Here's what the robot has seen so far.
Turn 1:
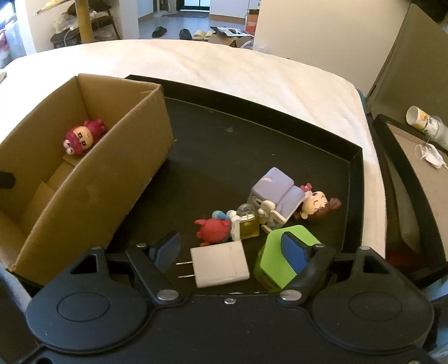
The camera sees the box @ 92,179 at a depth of 126 mm.
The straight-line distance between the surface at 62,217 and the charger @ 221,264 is 127 mm.
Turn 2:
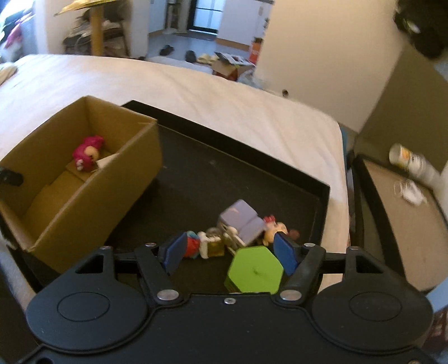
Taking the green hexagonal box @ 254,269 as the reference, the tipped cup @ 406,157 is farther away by 246 mm.
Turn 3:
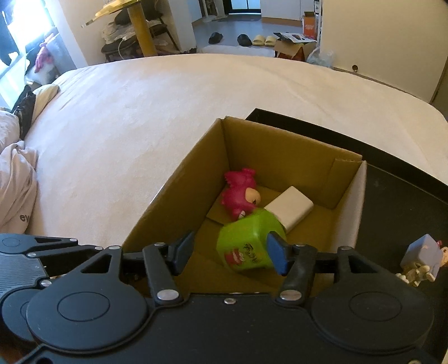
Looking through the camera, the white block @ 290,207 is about 210 mm away.
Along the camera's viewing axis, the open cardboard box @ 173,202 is 175 mm out.
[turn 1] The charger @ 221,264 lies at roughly 163 mm from the camera.
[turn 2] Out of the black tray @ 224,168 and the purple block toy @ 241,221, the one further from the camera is the black tray.
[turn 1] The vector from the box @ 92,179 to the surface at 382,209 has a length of 309 mm.
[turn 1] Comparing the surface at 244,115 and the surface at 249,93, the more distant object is the surface at 249,93.
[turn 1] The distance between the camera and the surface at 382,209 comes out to 216 mm.
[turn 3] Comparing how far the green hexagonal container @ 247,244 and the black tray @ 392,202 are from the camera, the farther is the black tray.
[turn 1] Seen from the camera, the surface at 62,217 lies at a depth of 105 mm.
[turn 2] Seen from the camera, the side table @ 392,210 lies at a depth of 358 mm.
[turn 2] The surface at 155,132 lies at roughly 217 mm from the camera.
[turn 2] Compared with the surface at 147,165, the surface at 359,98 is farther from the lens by 902 mm.
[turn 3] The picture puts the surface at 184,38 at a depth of 1363 mm.
